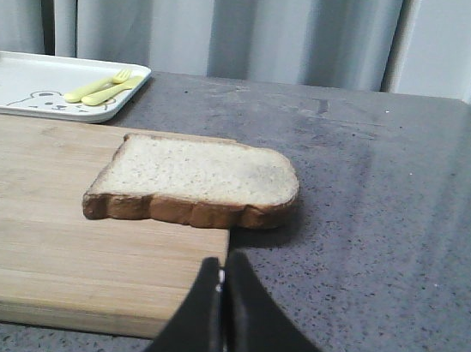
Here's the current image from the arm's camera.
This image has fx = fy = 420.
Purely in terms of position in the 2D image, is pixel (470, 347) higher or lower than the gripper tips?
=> Lower.
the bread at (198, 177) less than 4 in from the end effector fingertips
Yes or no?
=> No.
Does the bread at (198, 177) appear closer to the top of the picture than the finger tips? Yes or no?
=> Yes.
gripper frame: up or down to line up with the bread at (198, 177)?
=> Down.
